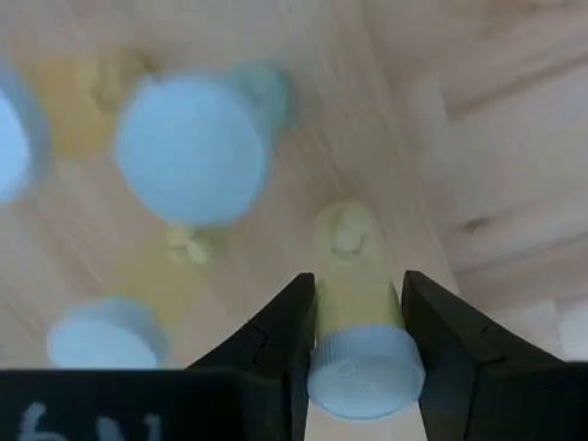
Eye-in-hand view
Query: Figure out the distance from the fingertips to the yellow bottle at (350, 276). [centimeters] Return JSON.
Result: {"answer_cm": 1.2}
